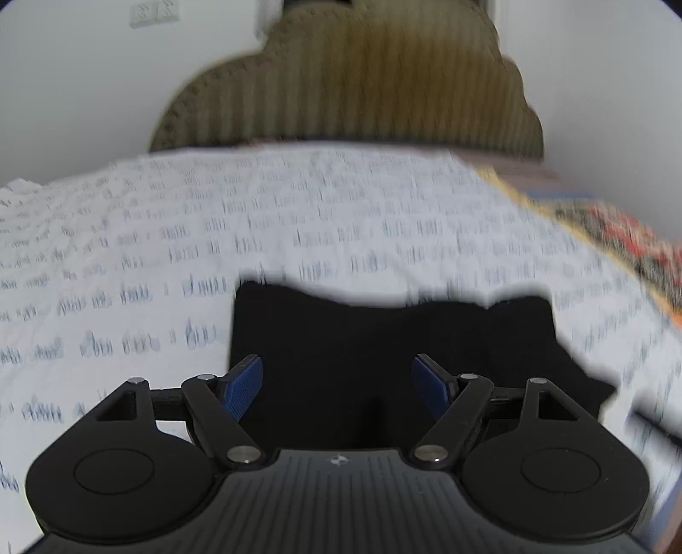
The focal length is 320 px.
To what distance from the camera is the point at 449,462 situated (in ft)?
0.182

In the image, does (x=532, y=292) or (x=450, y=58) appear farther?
(x=450, y=58)

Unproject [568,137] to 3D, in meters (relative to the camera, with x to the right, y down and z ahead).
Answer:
(1.348, -0.863, 1.348)

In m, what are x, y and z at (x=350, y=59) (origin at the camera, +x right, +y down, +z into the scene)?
(0.045, -0.794, 0.913)

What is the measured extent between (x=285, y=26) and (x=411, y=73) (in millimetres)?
511

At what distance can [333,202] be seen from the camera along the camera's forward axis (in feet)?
1.547

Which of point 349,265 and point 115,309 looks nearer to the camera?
point 115,309

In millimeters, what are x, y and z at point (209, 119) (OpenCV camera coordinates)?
(-419, -545, 882)

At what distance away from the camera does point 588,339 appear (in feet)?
0.889

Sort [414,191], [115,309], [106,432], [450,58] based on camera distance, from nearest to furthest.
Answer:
[106,432]
[115,309]
[414,191]
[450,58]

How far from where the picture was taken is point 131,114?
0.798m

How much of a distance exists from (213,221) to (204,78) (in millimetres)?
761

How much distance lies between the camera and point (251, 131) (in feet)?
3.135

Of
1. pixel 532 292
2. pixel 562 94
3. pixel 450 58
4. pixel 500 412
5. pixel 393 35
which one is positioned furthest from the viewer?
pixel 562 94

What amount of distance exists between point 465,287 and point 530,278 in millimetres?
113

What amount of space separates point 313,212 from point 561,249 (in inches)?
16.67

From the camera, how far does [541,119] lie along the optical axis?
1.393 metres

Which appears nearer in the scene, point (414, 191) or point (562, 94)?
point (414, 191)

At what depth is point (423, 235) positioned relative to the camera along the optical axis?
16.32 inches

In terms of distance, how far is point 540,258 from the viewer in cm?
40.8

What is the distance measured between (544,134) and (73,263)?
213.6 cm

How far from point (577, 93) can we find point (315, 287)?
1991 mm

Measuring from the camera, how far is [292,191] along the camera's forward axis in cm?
49.5
